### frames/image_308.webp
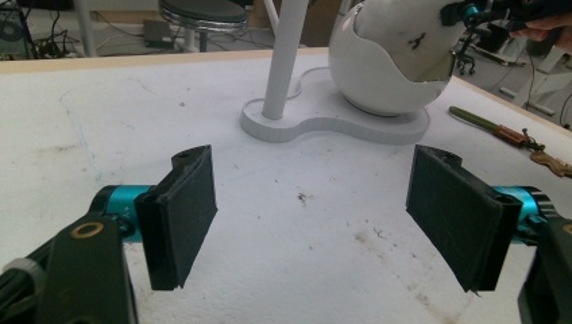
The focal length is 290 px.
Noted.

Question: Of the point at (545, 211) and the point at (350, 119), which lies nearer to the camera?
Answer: the point at (545, 211)

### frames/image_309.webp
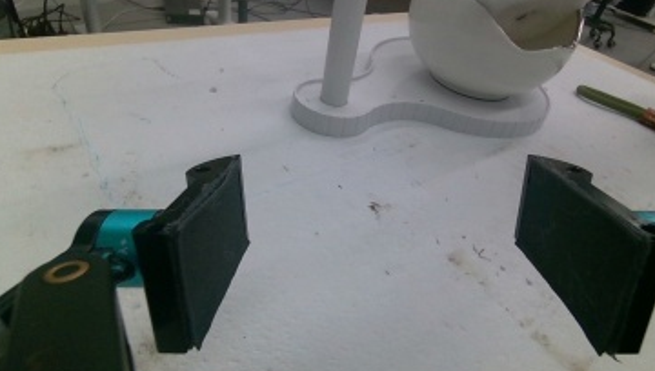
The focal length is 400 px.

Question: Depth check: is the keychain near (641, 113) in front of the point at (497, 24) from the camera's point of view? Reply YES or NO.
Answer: NO

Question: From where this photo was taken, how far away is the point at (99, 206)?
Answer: 0.196 m

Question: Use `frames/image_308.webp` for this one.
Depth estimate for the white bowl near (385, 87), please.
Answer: 0.290 m

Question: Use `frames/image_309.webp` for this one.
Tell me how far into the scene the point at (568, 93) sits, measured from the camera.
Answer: 0.409 m

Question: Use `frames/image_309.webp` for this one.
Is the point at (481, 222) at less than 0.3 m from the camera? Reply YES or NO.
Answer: YES

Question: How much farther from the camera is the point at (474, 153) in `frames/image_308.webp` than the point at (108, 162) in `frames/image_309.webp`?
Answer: 0.125 m

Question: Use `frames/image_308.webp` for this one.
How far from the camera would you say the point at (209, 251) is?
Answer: 0.172 m

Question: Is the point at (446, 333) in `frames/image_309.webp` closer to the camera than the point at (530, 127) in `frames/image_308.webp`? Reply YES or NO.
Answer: YES

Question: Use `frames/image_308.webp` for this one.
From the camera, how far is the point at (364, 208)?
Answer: 0.230 m

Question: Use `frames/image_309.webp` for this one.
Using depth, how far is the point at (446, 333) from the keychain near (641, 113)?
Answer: 0.357 m

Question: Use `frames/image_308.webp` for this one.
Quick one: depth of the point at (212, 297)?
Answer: 0.152 m

